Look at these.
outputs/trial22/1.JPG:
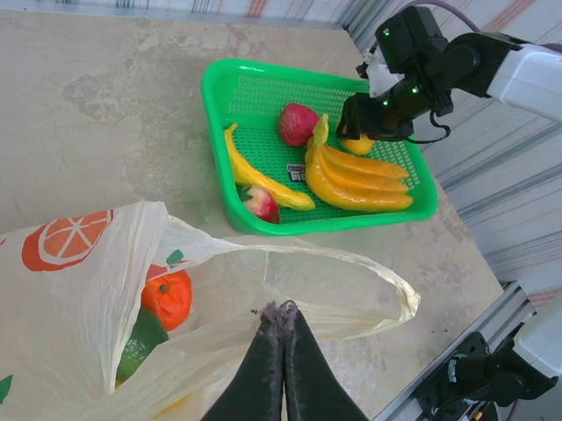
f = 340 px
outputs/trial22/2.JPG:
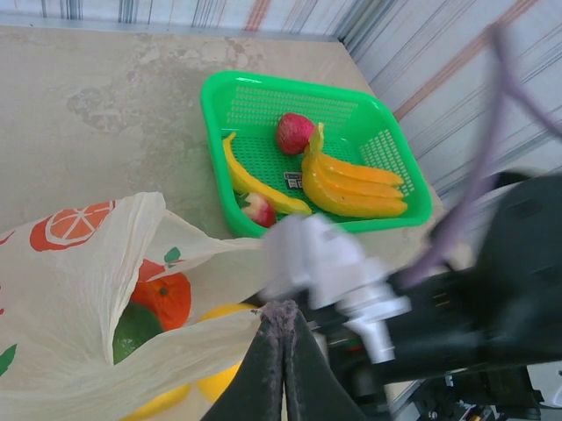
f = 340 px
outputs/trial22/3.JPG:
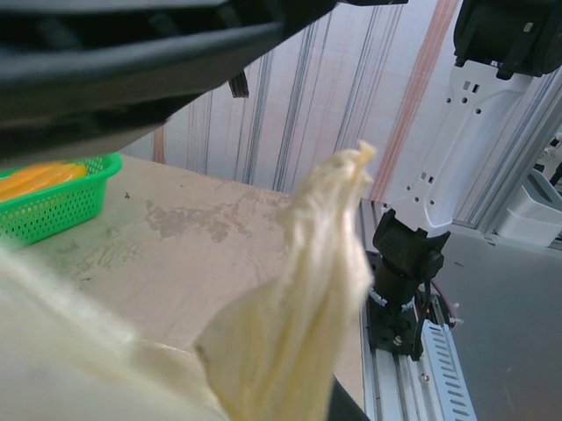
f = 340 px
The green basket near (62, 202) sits 48 cm from the camera.
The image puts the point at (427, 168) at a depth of 41 cm.
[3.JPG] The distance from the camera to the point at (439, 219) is 42 cm.
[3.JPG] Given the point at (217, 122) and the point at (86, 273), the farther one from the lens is the point at (217, 122).
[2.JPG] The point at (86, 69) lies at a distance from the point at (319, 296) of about 53 cm.
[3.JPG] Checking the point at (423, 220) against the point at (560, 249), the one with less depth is the point at (423, 220).
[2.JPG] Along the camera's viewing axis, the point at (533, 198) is 14 cm out.
